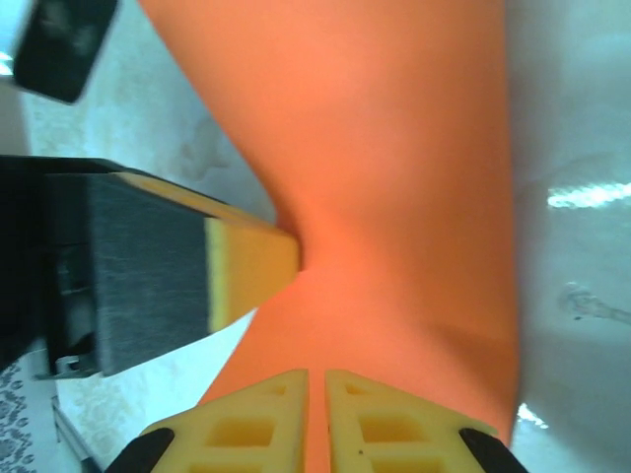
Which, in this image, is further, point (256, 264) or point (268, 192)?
point (268, 192)

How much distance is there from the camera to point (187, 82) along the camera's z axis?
0.608 ft

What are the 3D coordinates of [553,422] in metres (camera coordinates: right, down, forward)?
(0.054, 0.041, 0.086)

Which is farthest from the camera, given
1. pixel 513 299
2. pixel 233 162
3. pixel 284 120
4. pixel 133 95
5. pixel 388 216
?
pixel 133 95

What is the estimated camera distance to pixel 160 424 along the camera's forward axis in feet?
0.22

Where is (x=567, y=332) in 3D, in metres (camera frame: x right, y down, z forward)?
(0.054, 0.020, 0.083)

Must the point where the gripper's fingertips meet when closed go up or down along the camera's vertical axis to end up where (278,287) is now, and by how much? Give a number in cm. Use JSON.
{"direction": "up", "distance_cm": 2.0}

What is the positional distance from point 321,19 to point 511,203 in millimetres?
80

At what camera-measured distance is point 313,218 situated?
13.3 centimetres

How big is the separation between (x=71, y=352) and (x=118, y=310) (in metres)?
0.02

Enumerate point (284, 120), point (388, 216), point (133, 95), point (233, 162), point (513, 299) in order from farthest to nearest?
point (133, 95), point (233, 162), point (284, 120), point (388, 216), point (513, 299)

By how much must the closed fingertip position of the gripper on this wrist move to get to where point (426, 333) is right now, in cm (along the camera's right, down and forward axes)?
(3.0, -1.0, 1.3)

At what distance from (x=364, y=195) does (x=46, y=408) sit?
690 millimetres

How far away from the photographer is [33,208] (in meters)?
0.10

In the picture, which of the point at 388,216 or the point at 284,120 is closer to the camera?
the point at 388,216

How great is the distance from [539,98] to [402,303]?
0.06 meters

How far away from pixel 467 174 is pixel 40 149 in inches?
19.85

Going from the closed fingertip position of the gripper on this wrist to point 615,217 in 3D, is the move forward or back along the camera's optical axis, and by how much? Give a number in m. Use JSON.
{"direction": "back", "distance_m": 0.019}

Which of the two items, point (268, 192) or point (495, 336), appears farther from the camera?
point (268, 192)

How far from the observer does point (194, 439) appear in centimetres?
6.1

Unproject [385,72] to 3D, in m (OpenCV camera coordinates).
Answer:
(0.019, -0.046, 0.105)

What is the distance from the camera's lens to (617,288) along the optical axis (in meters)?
0.08

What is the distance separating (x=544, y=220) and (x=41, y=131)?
1.665 feet

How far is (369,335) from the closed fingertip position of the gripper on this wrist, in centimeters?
3.3

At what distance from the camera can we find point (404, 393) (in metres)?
0.08

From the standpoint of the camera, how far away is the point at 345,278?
0.413 ft

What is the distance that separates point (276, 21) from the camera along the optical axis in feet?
0.44
